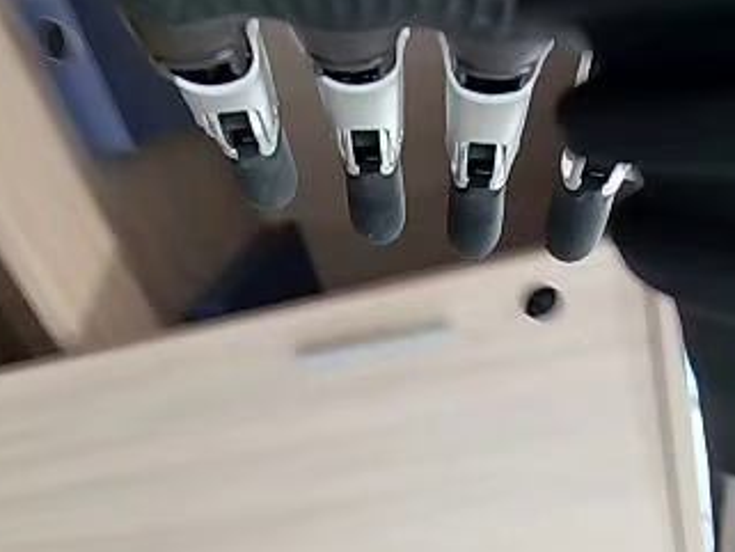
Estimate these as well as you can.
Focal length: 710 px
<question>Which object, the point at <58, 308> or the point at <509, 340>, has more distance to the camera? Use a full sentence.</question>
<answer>Ranking the point at <58, 308> and the point at <509, 340> by depth, the farther comes out as the point at <58, 308>.</answer>
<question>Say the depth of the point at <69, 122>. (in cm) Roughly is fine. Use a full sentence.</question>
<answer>The distance from the camera to the point at <69, 122> is 53 centimetres.</answer>
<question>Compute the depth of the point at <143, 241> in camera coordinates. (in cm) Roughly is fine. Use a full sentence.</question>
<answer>The camera depth at the point at <143, 241> is 57 centimetres.</answer>
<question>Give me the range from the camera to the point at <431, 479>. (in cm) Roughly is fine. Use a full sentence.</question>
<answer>From the lens, the point at <431, 479> is about 46 centimetres away.</answer>
